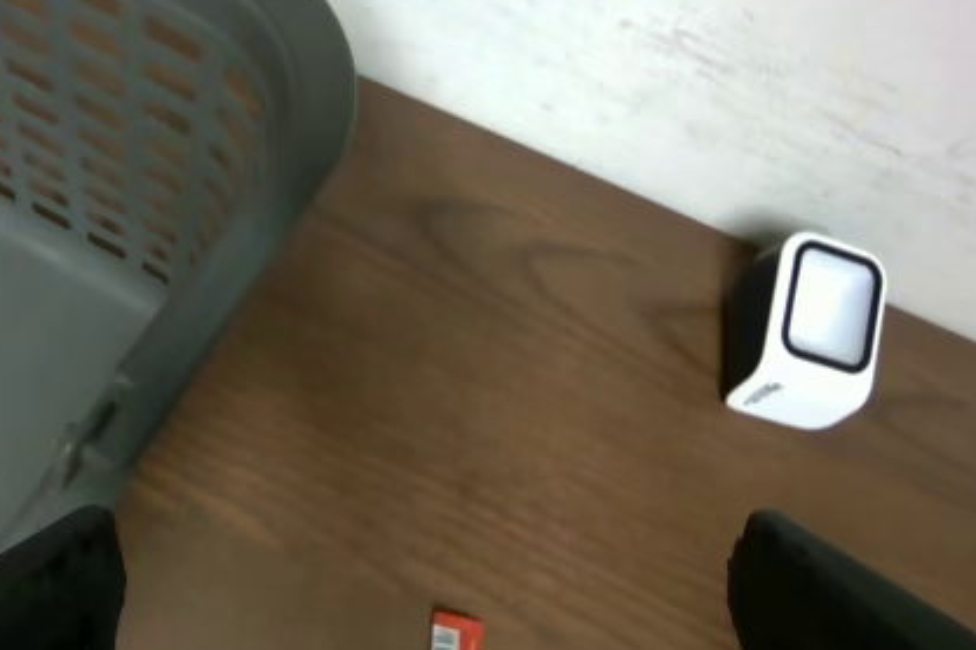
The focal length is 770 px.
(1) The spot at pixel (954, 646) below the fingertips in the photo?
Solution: Yes.
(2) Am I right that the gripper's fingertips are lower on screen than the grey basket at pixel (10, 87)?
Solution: Yes.
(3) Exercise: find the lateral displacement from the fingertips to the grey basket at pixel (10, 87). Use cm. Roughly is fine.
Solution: Best guess: 21 cm to the left.
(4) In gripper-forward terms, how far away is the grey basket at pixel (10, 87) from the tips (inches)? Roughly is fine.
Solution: 12 in from the fingertips.
